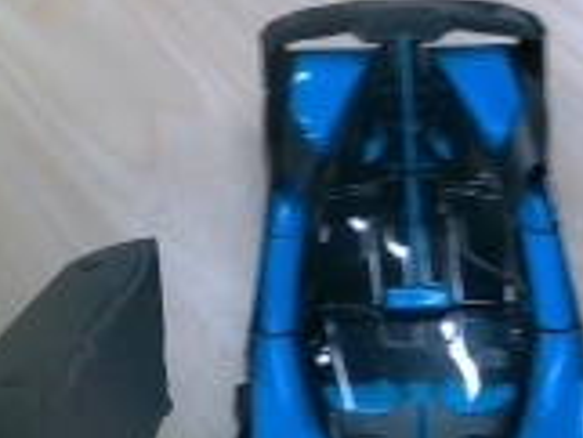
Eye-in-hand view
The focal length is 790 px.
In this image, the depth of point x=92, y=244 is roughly 19.8 cm.
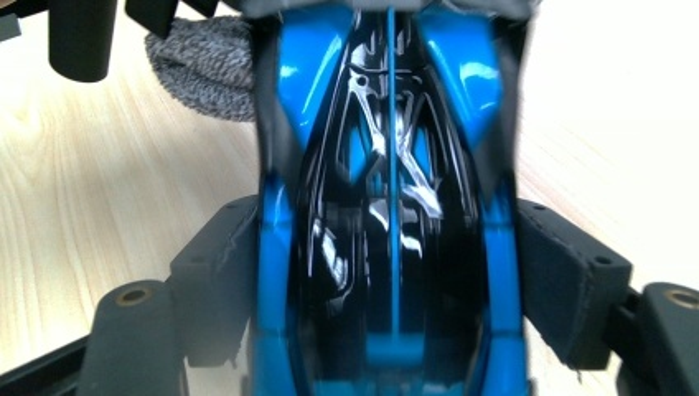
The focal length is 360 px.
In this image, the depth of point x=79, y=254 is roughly 19.9 cm.
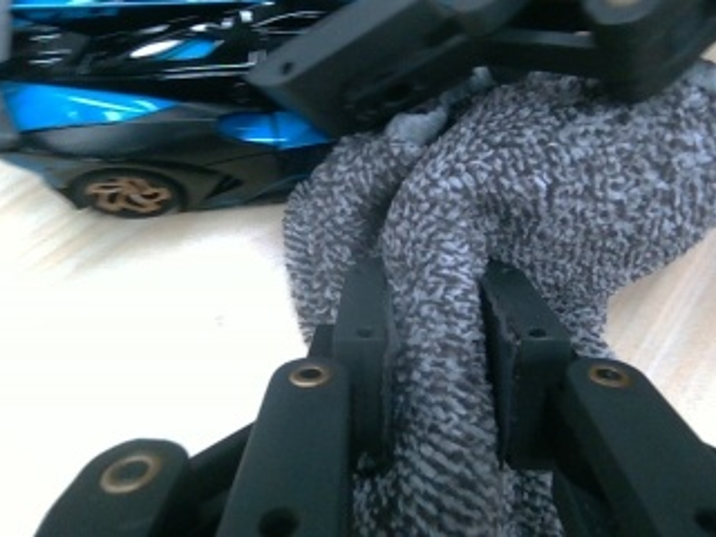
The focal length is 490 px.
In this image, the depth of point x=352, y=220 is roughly 9.1 cm.
